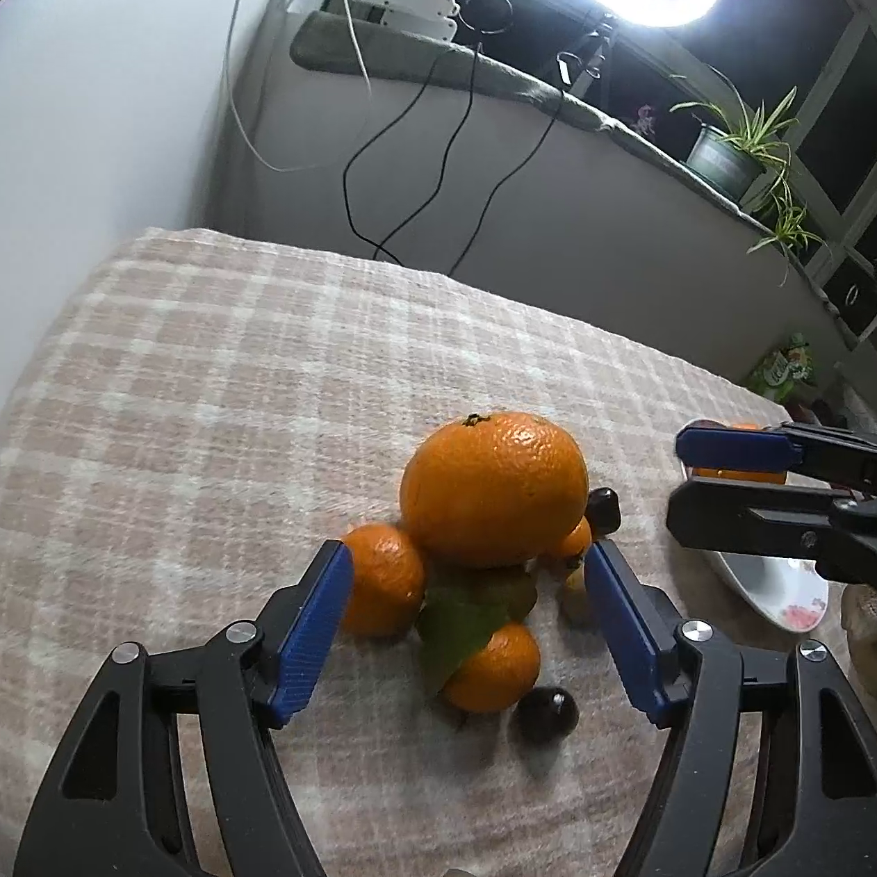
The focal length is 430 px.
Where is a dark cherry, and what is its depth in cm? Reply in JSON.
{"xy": [545, 712], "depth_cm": 12.9}
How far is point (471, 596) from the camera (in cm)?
14.8
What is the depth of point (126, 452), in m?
0.14
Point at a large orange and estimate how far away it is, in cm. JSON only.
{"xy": [495, 489], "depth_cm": 13.7}
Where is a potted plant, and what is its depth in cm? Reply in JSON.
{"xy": [730, 153], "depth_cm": 53.5}
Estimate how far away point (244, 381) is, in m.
0.19
